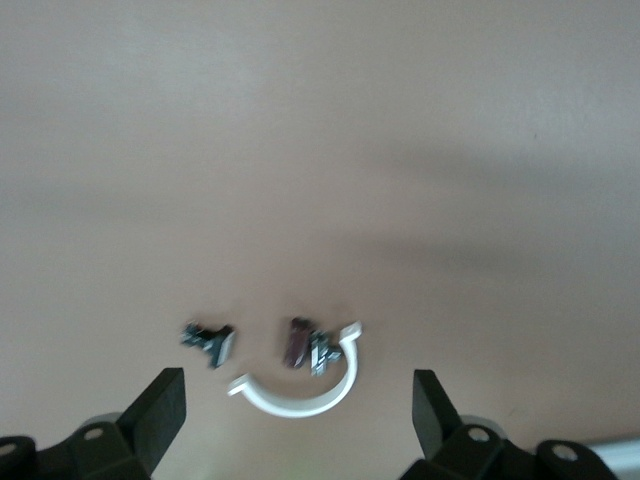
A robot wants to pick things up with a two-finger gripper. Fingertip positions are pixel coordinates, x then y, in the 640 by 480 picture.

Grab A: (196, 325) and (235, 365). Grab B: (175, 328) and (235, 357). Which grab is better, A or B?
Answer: B

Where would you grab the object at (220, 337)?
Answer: [[213, 320], [218, 370]]

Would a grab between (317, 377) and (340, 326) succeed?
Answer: No

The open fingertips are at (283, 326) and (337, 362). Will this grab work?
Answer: Yes

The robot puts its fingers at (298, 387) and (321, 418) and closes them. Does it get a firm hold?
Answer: Yes

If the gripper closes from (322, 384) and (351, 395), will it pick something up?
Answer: Yes

